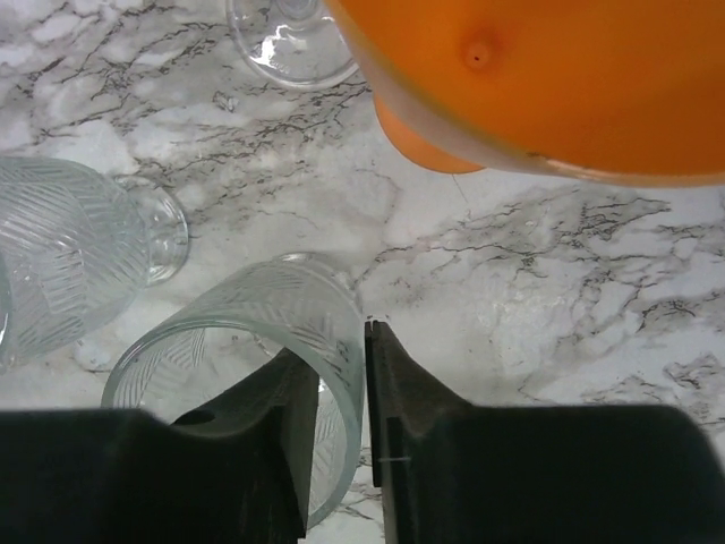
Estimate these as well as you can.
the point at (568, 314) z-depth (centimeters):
22
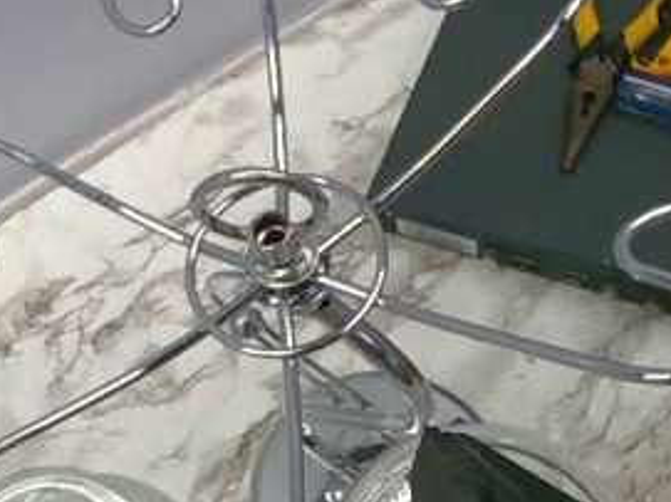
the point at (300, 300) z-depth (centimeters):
27
